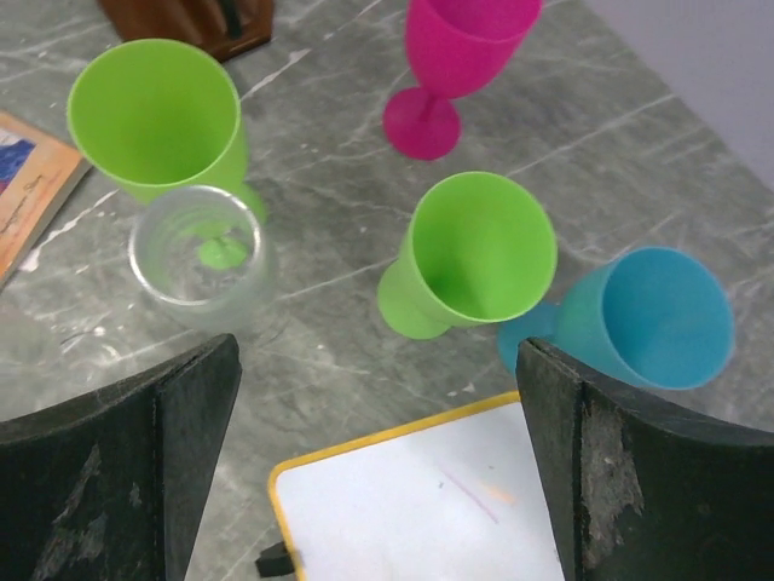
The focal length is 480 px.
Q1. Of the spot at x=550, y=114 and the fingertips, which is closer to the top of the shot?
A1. The spot at x=550, y=114 is closer to the top edge than the fingertips.

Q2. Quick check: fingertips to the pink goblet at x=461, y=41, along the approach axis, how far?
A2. It's 0.214 m.

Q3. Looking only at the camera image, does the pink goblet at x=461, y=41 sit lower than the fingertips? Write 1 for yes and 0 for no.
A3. 0.

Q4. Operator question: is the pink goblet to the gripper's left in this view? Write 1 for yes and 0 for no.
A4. 0

